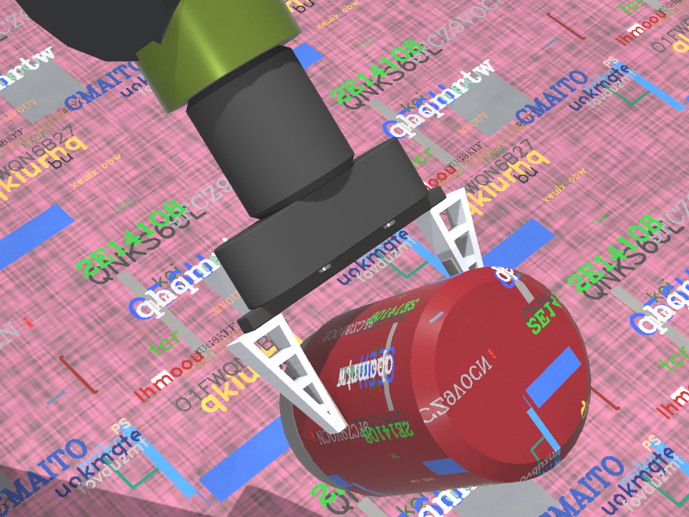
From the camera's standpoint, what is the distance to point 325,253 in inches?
21.88

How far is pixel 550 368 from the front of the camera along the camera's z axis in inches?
21.30

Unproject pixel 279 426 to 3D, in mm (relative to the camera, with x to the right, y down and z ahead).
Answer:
(-40, 103, 931)

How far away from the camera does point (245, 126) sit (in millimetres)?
550

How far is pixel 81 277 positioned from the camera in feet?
3.276

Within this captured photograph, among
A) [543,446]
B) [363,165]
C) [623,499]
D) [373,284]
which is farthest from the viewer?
[373,284]

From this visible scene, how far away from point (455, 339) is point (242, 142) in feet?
0.350

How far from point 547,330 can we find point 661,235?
19.84 inches

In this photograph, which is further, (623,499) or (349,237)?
(623,499)

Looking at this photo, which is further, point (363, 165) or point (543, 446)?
point (363, 165)

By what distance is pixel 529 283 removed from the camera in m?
0.545

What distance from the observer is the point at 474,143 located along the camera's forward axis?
1.074 meters

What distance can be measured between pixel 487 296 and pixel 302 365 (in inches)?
2.89

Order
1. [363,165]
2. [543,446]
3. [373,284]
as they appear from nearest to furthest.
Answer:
1. [543,446]
2. [363,165]
3. [373,284]

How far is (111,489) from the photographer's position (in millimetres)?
903

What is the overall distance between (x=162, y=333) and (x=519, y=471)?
478mm

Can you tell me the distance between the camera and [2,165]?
1.056m

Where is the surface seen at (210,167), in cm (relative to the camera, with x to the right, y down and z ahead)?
(-9.3, -6.3, 105.7)

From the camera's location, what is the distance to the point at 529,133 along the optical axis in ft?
3.543

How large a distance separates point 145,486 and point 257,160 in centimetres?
40.2

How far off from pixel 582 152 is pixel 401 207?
518 millimetres

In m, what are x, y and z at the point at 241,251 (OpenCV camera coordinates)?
(-0.037, -0.003, 0.546)

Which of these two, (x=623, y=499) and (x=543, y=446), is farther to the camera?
(x=623, y=499)
